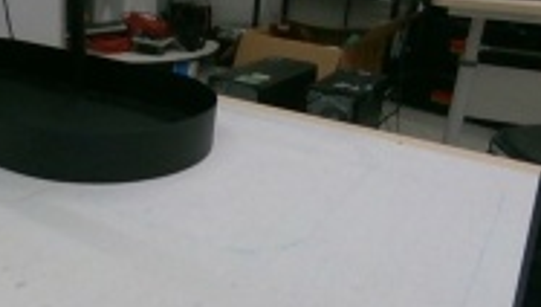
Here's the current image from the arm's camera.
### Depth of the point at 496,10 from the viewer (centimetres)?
135.0 cm or so.

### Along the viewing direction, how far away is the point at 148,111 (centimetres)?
It's roughly 45.0 cm from the lens.

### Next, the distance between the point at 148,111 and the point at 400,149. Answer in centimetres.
Around 17.4 cm, point to point.

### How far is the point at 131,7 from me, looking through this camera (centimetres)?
312.3 cm from the camera.

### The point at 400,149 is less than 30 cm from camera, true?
no

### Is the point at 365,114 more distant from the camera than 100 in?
no

